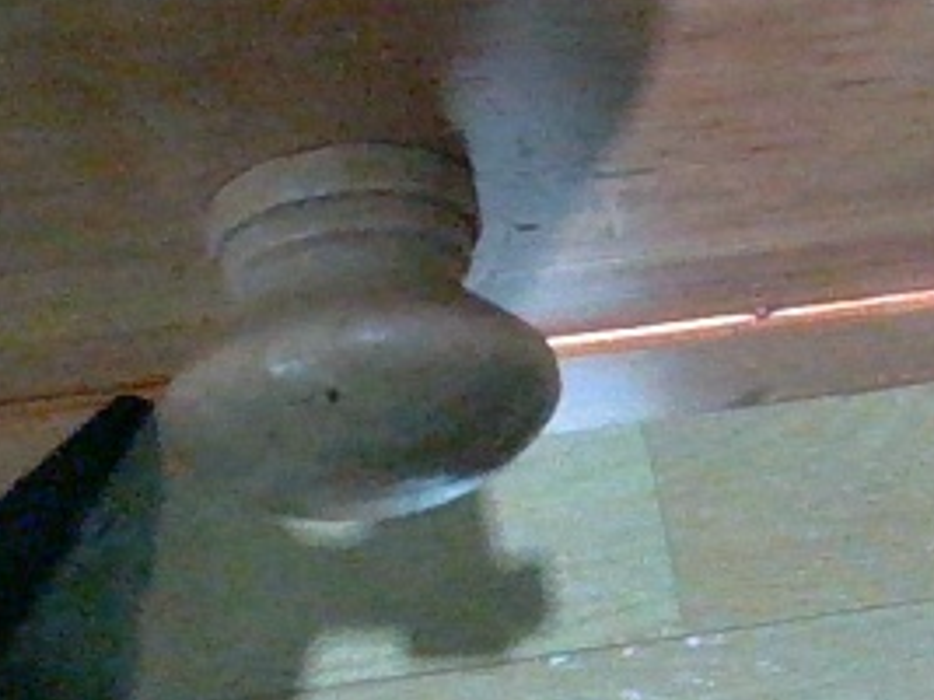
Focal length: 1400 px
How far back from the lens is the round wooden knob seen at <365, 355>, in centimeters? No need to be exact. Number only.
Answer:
8
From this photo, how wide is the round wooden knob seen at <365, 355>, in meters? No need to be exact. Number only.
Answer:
0.02
